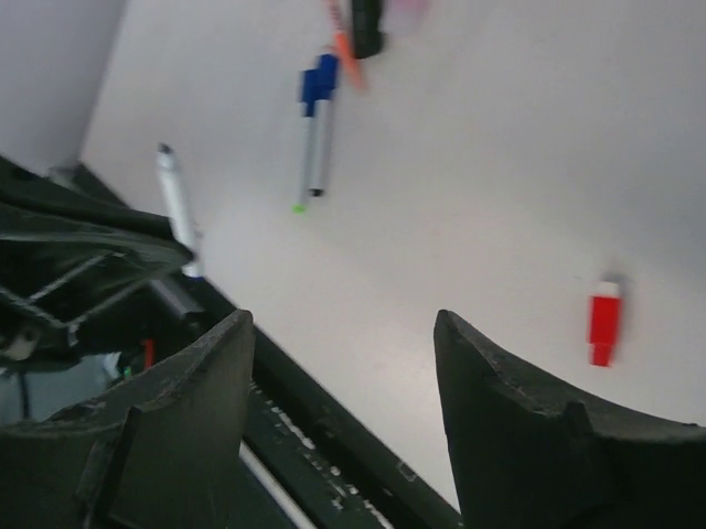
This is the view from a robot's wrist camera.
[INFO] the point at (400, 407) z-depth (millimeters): 304
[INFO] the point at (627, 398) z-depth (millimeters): 230
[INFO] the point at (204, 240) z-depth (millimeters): 433
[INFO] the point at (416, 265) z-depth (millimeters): 303
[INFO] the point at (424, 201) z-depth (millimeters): 303
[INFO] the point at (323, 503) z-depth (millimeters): 334
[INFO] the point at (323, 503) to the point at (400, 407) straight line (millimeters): 98
